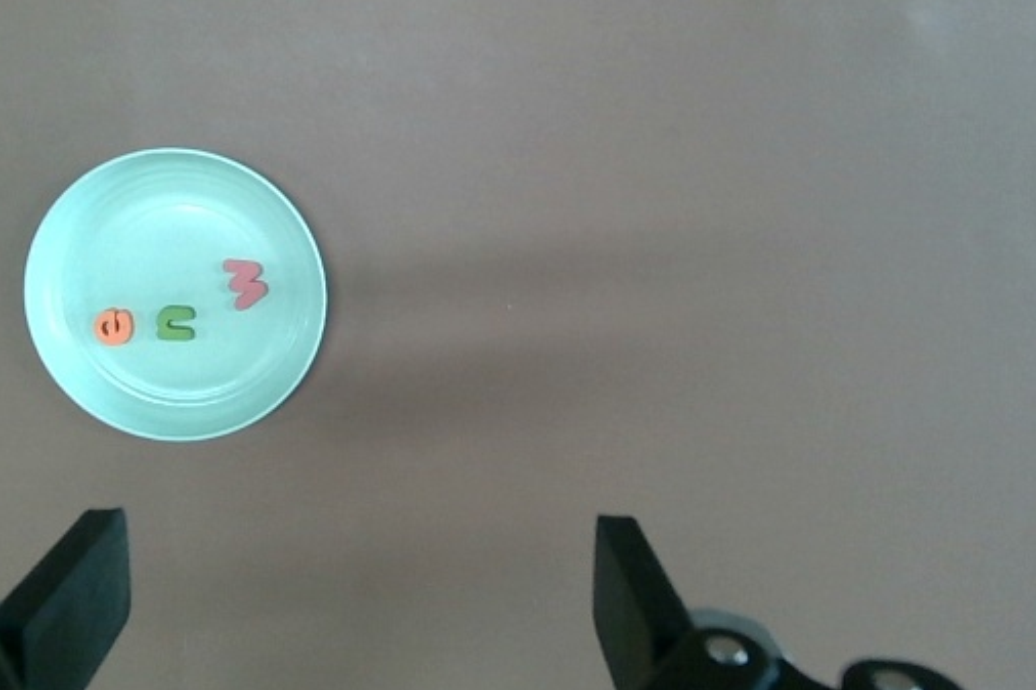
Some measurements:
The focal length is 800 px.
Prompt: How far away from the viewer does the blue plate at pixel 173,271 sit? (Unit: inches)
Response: I'd estimate 21 inches.

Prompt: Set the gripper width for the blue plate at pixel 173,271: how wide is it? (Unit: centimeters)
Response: Just about 20 centimeters.

